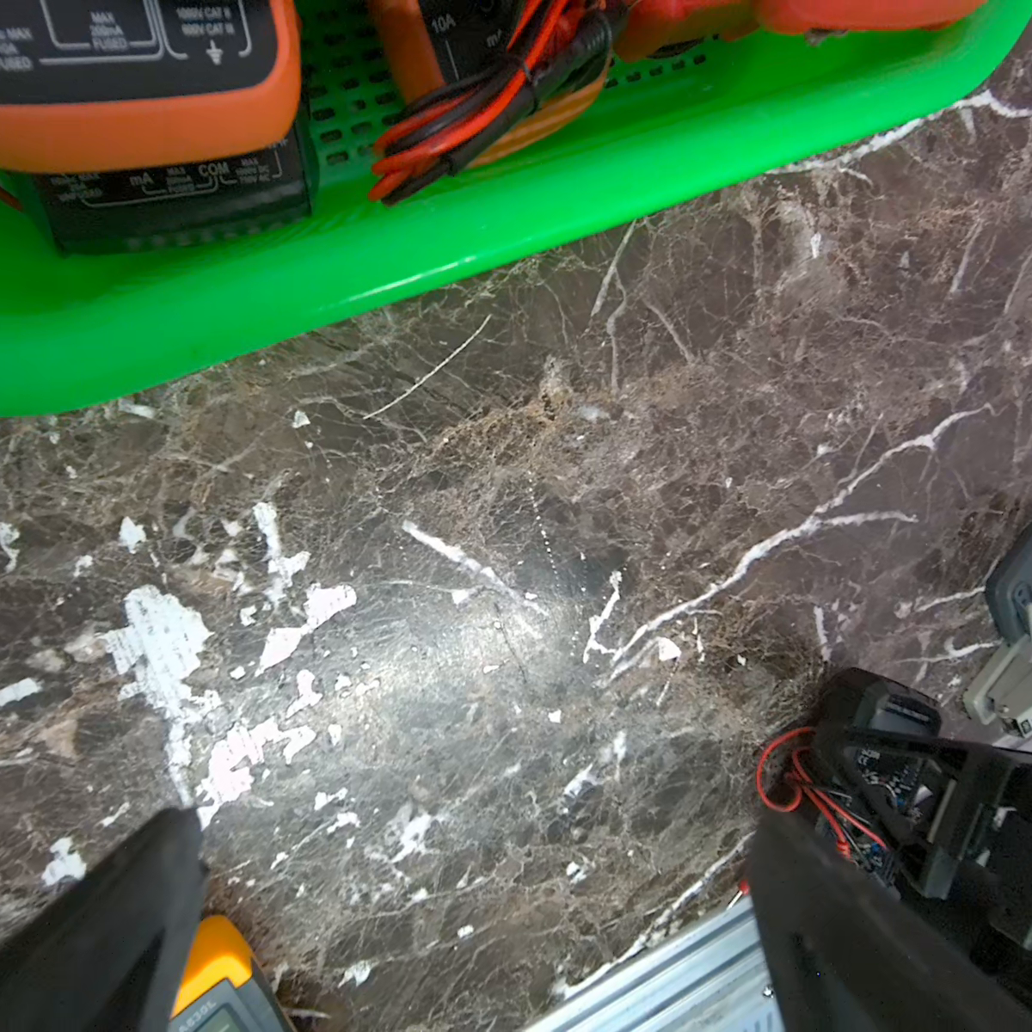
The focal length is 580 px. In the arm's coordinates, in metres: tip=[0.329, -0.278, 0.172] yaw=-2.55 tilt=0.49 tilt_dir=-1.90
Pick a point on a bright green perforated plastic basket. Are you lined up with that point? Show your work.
Bright green perforated plastic basket: at (203, 303)
Where the gripper would land: (326, 578)
Gap right in the image ~ -0.035 m
Gap up in the image ~ 0.085 m
Image right, in the arm's axes = (cos(yaw), sin(yaw)) = (cos(-2.55), sin(-2.55)) = (-0.830, -0.558)
Image up, in the arm's axes = (-sin(yaw), cos(yaw)) = (0.558, -0.830)
Move = gap right * image right + gap up * image up = -0.035 * (-0.830, -0.558) + 0.085 * (0.558, -0.830) = (0.076, -0.051) m
Target = tip + move = (0.329, -0.278) + (0.076, -0.051) = (0.405, -0.329) m
Length of the move = sqrt(0.076**2 + (-0.051)**2) = 0.092 m
Lined up (within 0.02 m)? 0.092 >= 0.02, so no
